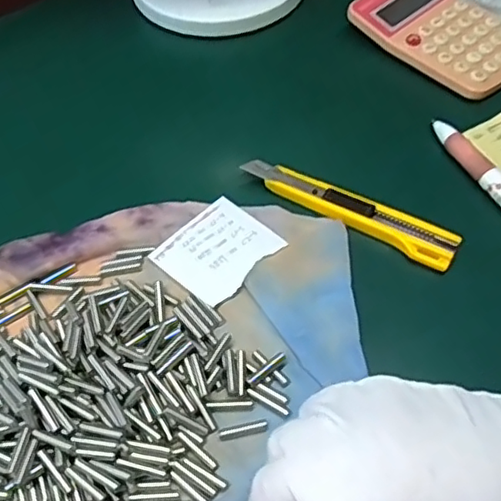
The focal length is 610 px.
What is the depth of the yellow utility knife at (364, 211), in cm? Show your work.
Edge pixels: (245, 163), (454, 258)
Physical span parallel to the image plane: about 13.0 cm
Span in the image = sqrt((454 - 245)^2 + (258 - 163)^2) = 230 px
Distance from the camera = focal length * physical span / span in the image = 610 * 13.0 / 230 = 34.5 cm
